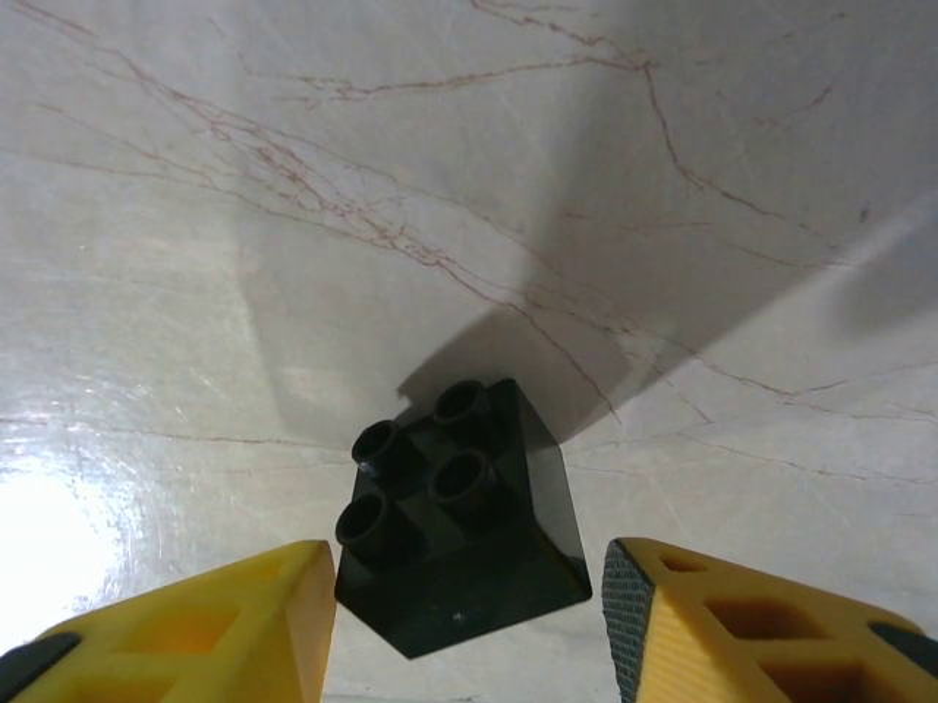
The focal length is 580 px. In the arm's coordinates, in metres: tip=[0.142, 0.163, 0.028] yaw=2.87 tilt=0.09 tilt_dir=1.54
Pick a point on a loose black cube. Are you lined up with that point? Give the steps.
Loose black cube: pixel (462, 542)
Going straight down, the gripper lands at: (471, 570)
Offset right in the picture ≈ -0.001 m
Offset up in the picture ≈ 0.018 m
Picture right, in the arm's axes = (cos(yaw), sin(yaw)) = (cos(2.87), sin(2.87)) = (-0.963, 0.268)
Picture up, in the arm's axes = (-sin(yaw), cos(yaw)) = (-0.268, -0.963)
Move = offset right × picture right + offset up × picture up = -0.001 × (-0.963, 0.268) + 0.018 × (-0.268, -0.963) = (-0.004, -0.018) m
New position = tip + move = (0.142, 0.163) + (-0.004, -0.018) = (0.138, 0.145) m
Distance to move = √((-0.004)² + (-0.018)²) = 0.018 m
Lined up (within 0.02 m)? 0.018 < 0.02, so yes
